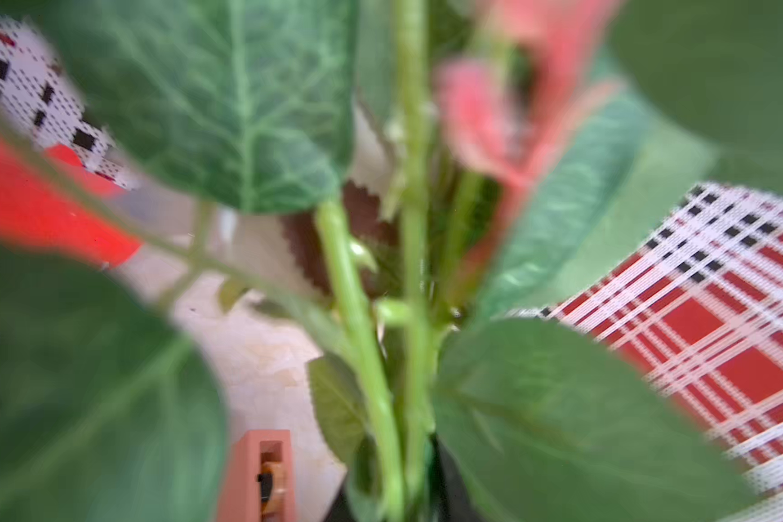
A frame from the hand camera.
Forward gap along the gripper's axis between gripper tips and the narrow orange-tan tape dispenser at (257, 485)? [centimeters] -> Approx. 8.9 cm.
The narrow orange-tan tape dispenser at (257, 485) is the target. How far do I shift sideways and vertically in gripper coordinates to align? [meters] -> Shift 0.129 m to the left and 0.184 m down.
